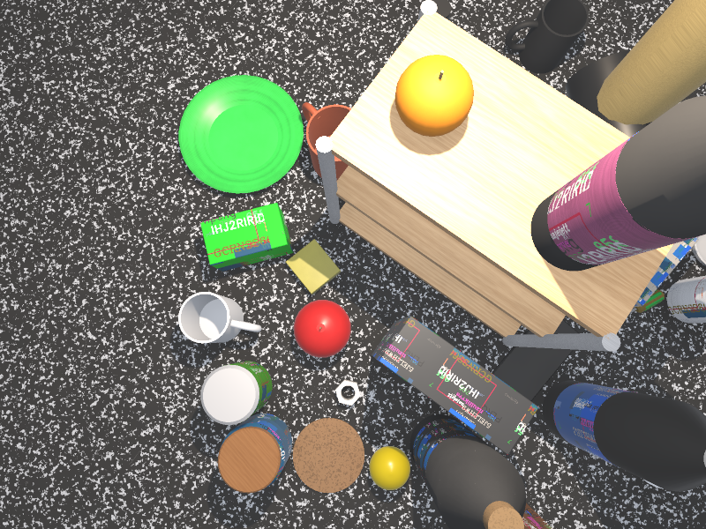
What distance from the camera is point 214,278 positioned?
754 mm

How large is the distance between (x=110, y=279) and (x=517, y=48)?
0.725 metres

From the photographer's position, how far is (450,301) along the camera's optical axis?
74.9 cm

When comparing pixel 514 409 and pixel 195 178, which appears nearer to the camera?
pixel 514 409

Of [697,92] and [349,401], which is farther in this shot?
[697,92]

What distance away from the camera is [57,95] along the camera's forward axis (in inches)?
31.37

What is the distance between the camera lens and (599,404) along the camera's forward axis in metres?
0.580

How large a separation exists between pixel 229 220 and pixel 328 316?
0.193 m

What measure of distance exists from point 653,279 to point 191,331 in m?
0.639

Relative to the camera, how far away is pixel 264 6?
82.0 cm

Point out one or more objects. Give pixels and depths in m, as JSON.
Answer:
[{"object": "bottle", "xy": [467, 476], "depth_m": 0.468}, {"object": "box", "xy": [313, 266], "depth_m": 0.735}, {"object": "plate", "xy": [241, 134], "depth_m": 0.783}]

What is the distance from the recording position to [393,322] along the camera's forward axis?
2.442 ft

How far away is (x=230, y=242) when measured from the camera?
0.690m

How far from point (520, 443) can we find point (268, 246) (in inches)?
18.08

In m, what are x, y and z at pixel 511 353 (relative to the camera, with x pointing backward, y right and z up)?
(-0.730, 0.233, -0.132)

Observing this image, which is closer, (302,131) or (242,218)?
(242,218)

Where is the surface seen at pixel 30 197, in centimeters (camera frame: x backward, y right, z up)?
(-77.2, -50.2, 10.4)

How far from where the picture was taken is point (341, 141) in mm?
473
